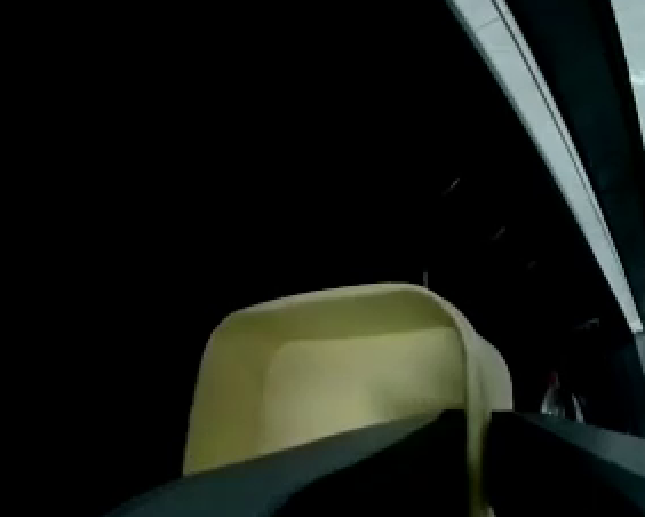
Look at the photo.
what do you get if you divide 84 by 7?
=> 12
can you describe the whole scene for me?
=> it's a very dark view with a pale yellow, rounded plastic tub near the bottom, next to the dark gripper fingers. a light-coloured strip runs diagonally down the right side, and most of the rest is black.
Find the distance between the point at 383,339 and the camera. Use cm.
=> approx. 14.7cm
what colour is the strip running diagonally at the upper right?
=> light grey or white
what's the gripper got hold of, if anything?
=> looks like the rim of a plastic tub
